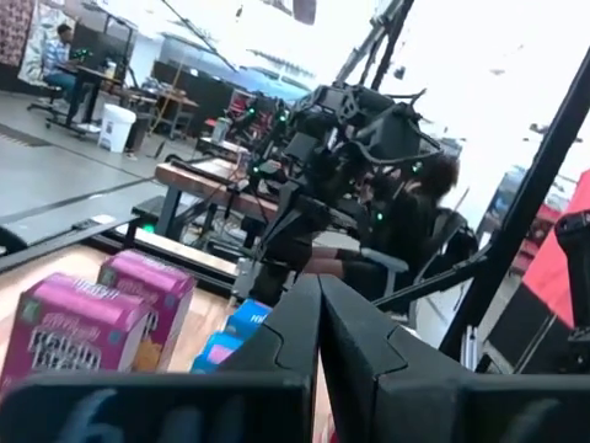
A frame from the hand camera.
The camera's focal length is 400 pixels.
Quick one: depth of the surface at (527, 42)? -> About 3.89 m
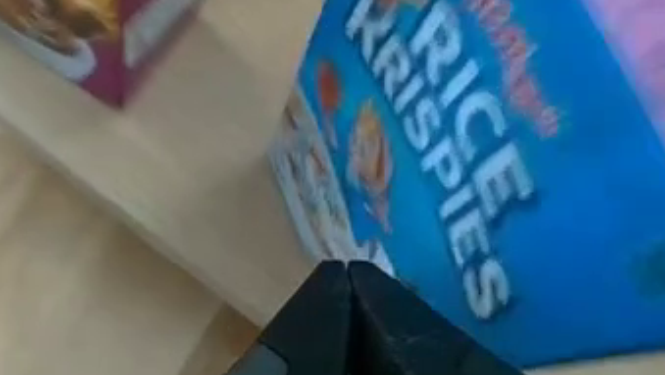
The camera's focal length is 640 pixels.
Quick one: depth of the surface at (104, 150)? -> About 0.17 m
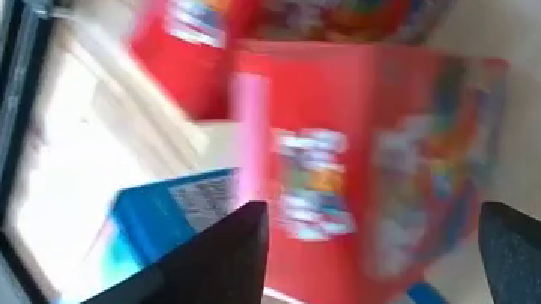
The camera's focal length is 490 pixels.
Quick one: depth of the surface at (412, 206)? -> About 0.14 m
